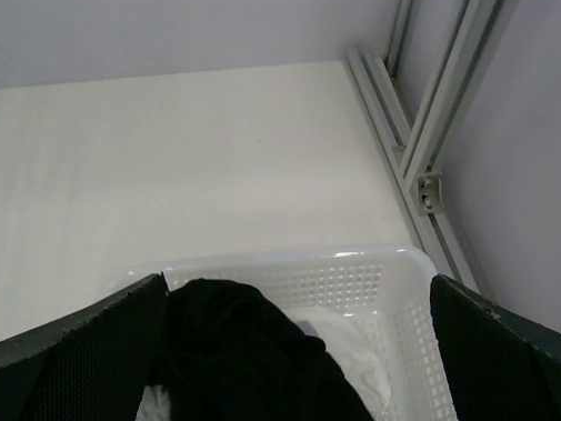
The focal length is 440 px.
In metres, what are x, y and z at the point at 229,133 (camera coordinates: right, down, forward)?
(-0.080, -0.121, 0.701)

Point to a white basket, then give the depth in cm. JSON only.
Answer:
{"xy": [417, 327], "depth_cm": 45.7}

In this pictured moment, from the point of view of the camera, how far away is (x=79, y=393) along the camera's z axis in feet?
0.309

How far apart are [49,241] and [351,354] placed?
16.67 inches

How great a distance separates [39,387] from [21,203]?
0.639m

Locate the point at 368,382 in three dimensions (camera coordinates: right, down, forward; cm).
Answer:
(9.4, 18.5, 45.7)

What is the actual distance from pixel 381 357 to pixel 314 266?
14.0 cm

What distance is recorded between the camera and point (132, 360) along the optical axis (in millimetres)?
121

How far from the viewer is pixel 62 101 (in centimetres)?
74.6

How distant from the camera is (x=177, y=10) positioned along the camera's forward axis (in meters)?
0.689

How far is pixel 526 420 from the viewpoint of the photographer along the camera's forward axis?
3.19 inches

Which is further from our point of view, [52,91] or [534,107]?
[52,91]

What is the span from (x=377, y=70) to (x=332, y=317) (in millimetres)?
440

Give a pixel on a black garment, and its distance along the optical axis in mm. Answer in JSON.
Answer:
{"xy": [250, 383], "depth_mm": 335}

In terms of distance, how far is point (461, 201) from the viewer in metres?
0.557

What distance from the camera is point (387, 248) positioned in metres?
0.460

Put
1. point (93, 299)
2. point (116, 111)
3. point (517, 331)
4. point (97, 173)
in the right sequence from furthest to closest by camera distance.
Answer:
point (116, 111) > point (97, 173) > point (93, 299) > point (517, 331)

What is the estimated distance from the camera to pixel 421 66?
693 mm

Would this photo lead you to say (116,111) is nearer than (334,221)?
No
